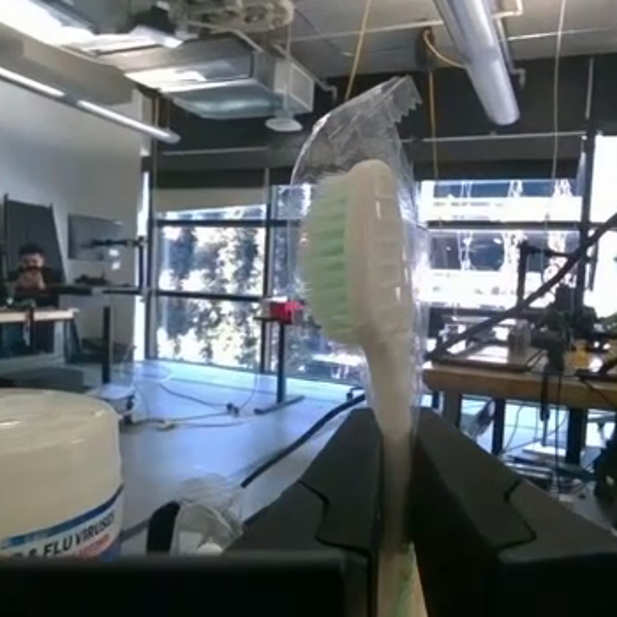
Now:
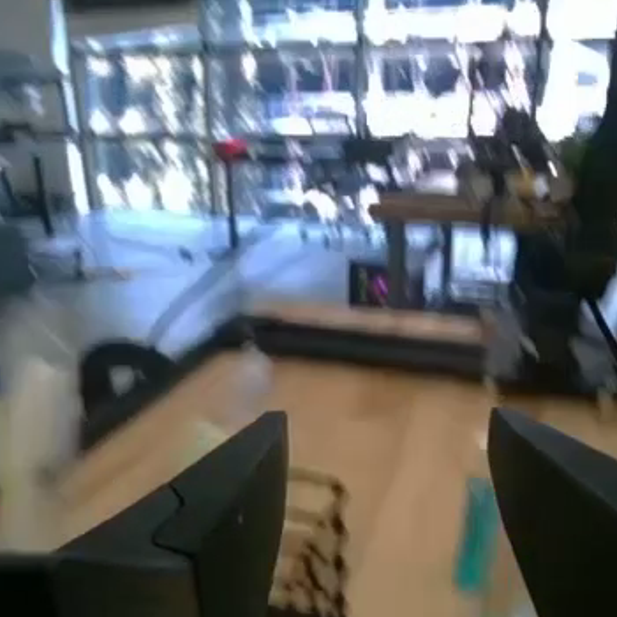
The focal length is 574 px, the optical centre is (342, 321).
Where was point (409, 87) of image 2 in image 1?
[456, 264]
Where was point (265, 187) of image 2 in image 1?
[311, 348]
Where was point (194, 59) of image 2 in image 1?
[259, 231]
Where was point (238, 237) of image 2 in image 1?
[285, 394]
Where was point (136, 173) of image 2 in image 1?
[192, 328]
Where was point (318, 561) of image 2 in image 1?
out of view
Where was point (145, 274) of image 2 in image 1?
[193, 425]
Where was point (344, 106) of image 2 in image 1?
hidden
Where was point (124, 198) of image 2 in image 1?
[178, 350]
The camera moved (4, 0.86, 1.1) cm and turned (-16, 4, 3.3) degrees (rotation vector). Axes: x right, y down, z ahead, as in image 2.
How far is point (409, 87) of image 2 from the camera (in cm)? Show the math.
Match in image 1: (456, 264)
Lens distortion: small
Corrected for the turn = (456, 264) rotated by (16, -4, -3.3) degrees = (413, 89)
Parallax in x = 413 − 409 = 4 px, too small to triangulate
Depth ≈ 406.7 cm
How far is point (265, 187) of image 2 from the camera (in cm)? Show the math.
Match in image 1: (311, 348)
Lens distortion: small
Corrected for the turn = (311, 348) rotated by (16, -4, -3.3) degrees = (266, 188)
Parallax in x = 266 − 265 = 1 px, too small to triangulate
Depth ≈ 447.4 cm
